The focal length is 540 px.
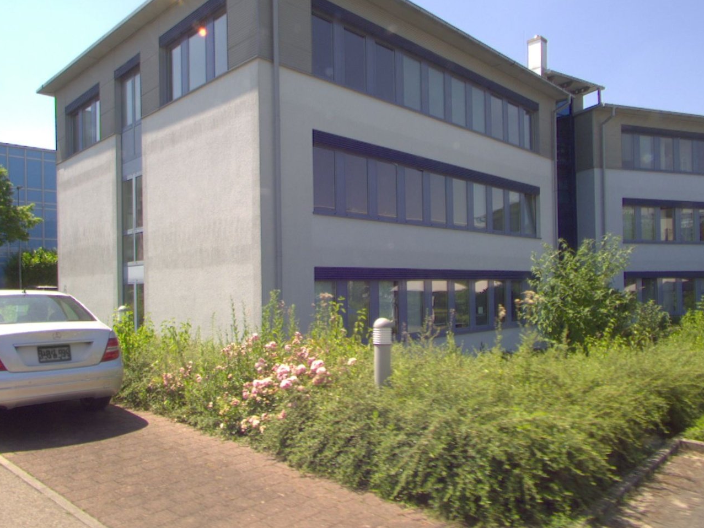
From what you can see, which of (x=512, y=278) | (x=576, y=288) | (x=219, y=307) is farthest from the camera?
(x=512, y=278)

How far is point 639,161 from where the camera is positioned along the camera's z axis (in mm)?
26072

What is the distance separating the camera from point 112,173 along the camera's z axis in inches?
684

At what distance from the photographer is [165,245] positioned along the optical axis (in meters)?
14.8

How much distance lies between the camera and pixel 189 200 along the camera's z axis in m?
14.0

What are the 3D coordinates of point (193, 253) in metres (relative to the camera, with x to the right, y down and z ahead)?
(-4.14, -0.26, 13.79)

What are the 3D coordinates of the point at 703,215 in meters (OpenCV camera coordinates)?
(16.96, -2.26, 27.74)

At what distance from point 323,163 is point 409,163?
322 cm

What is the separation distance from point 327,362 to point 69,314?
2970mm

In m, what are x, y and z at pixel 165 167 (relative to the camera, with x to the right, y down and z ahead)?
(-5.23, -2.60, 14.88)

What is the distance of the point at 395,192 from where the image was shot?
15.7 metres

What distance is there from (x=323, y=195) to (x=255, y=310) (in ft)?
11.4

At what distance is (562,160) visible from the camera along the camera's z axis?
84.2 feet

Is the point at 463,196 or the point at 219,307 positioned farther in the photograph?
the point at 463,196

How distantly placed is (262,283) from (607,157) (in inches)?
763

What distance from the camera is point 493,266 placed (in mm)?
19128

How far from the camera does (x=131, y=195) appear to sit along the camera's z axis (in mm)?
17447

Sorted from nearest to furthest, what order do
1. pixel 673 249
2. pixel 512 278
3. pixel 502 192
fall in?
pixel 512 278 < pixel 502 192 < pixel 673 249

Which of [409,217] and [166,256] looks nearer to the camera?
[166,256]

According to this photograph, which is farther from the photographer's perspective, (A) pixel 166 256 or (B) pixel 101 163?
(B) pixel 101 163

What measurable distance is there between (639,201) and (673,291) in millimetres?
7900

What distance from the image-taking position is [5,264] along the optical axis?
1494 inches

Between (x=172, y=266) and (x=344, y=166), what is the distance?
210 inches
